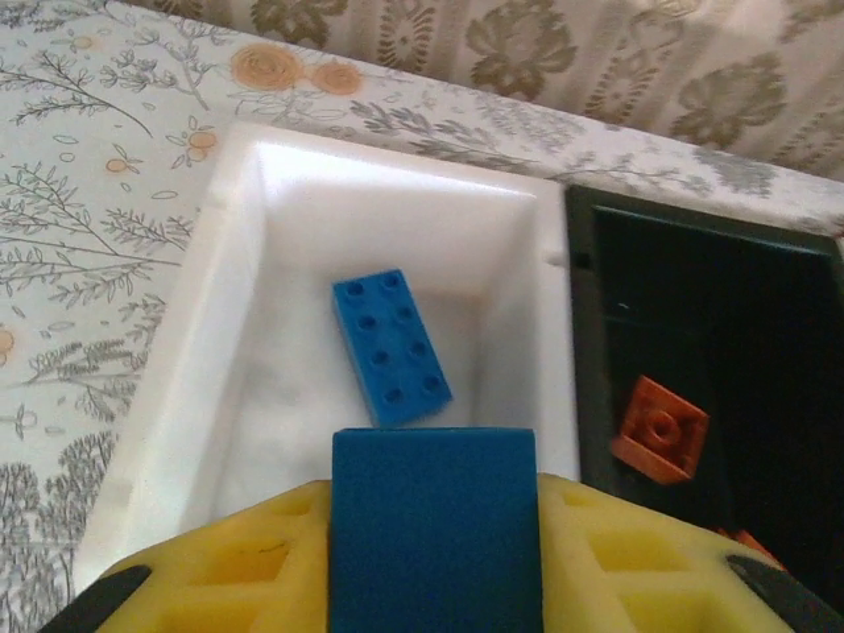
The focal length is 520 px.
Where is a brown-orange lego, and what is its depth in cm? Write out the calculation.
Position in the image: (661, 438)
Endpoints: (625, 416), (699, 453)
Size in the image = sqrt((699 - 625)^2 + (453 - 416)^2) = 83 px
Actual size: about 3.5 cm
Depth = focal length * actual size / size in the image = 520 * 3.5 / 83 = 21.9 cm
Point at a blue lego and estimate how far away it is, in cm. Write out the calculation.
Position in the image: (435, 540)
Endpoints: (330, 530), (538, 530)
Size in the image = 538 - 330 = 208 px
Actual size: about 3.1 cm
Depth = focal length * actual size / size in the image = 520 * 3.1 / 208 = 7.8 cm
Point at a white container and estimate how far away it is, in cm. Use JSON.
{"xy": [247, 392], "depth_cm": 21.1}
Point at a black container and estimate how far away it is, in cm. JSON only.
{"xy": [719, 309], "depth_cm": 24.0}
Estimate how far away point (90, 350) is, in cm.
21.0
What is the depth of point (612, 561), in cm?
7.2
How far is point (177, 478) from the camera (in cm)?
14.1
